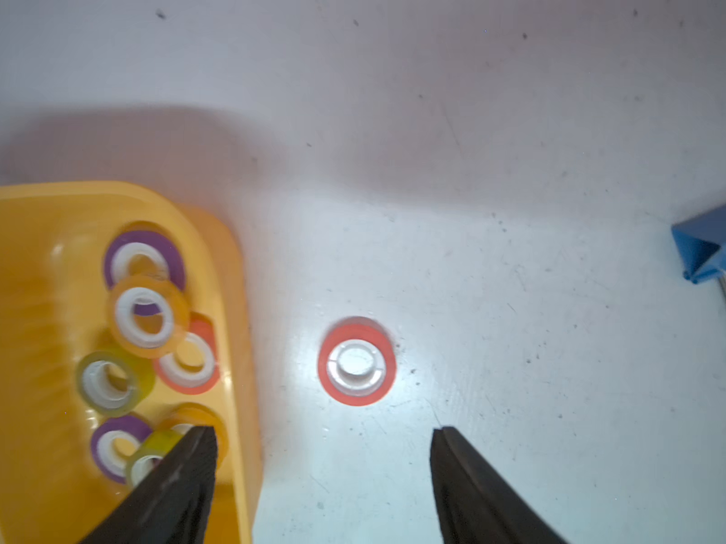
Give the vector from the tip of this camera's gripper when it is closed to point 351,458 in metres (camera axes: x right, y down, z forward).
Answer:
(-0.001, 0.082, 0.139)

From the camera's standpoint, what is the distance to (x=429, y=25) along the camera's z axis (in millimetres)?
181

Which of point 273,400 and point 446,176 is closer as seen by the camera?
point 446,176

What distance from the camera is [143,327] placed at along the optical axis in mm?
197

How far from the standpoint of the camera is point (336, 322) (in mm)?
213

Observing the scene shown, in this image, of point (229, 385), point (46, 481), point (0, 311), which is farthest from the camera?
point (46, 481)

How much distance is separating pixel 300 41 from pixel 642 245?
24.0 cm

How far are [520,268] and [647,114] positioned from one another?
0.344ft

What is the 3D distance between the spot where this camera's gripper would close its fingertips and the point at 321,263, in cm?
12.5

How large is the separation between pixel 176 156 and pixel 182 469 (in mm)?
184

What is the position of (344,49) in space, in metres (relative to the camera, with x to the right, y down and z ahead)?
(-0.012, -0.124, 0.182)

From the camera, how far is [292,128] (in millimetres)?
189

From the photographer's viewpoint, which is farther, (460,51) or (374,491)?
(374,491)

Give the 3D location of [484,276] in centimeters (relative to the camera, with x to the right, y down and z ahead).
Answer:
(7.8, 0.3, 20.9)

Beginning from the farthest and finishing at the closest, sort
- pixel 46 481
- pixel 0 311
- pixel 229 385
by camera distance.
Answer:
pixel 46 481, pixel 0 311, pixel 229 385

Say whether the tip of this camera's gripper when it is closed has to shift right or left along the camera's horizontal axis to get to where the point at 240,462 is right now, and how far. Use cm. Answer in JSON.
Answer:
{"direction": "left", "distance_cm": 5.8}

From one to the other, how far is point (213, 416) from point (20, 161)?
21.7 cm

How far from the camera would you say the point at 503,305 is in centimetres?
21.3

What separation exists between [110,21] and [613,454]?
0.43m

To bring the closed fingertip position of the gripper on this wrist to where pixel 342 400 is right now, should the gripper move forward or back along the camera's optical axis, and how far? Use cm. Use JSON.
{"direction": "forward", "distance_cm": 12.1}

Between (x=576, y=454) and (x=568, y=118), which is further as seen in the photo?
(x=576, y=454)

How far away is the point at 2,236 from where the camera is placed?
0.17 meters

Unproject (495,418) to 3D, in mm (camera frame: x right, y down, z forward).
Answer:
(93, 97, 228)

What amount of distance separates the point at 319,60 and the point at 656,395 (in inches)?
11.78

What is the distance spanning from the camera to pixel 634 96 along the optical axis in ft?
0.63

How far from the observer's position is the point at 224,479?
23.6 cm

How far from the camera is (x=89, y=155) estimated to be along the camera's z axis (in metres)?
0.19
